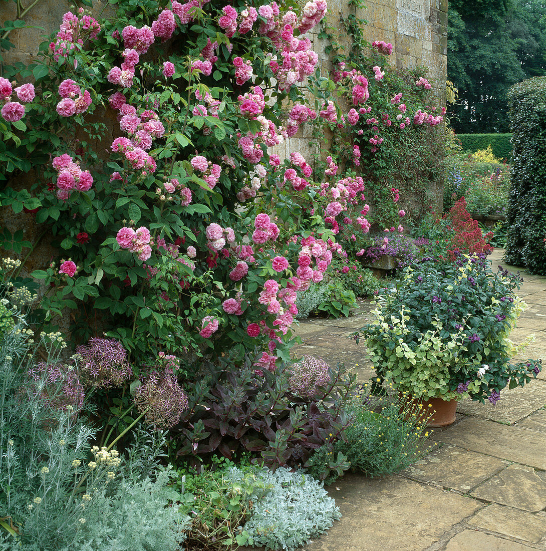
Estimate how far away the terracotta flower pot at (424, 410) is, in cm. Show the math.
Edges: (399, 409), (455, 417)
Actual size ≈ 34.3 cm
Size in pixels = √((455 − 399)² + (417 − 409)²) = 57 px
Focal length ≈ 550 px
Distance from the camera = focal length × actual size ÷ size in pixels = 550 × 34.3 ÷ 57 = 331.0 cm
